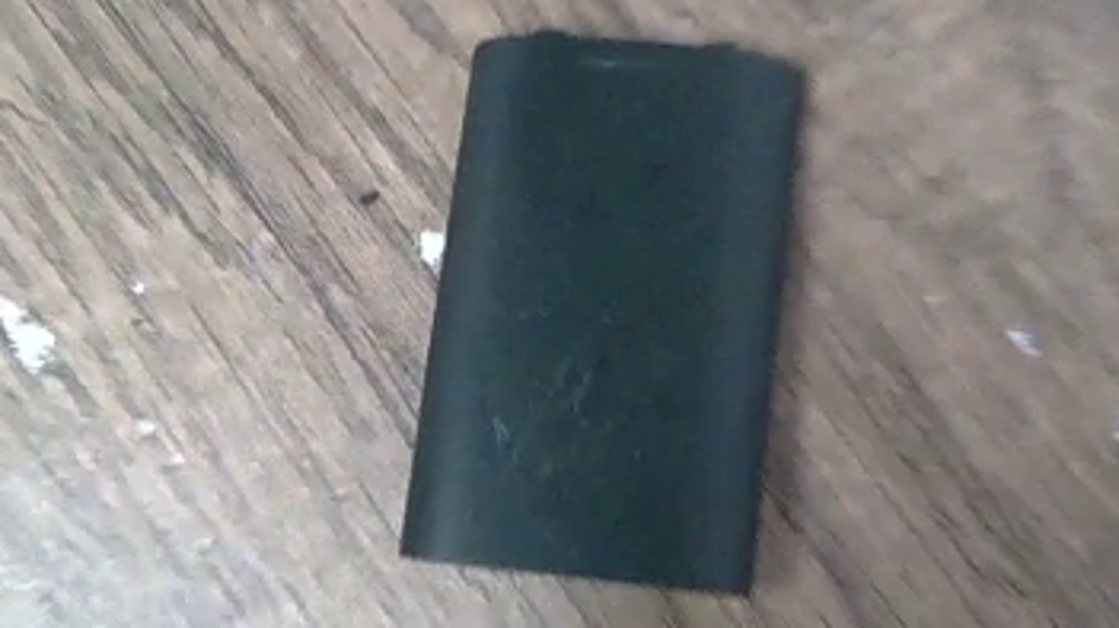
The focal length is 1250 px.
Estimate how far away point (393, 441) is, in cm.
14.9
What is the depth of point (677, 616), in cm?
14.4
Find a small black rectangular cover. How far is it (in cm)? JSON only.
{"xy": [613, 310], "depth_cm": 14.0}
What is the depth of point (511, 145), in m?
0.144
